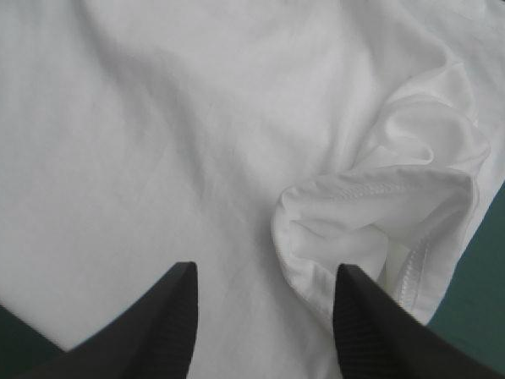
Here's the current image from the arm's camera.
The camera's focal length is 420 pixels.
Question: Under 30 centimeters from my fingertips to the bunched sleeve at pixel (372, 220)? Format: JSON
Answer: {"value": true}

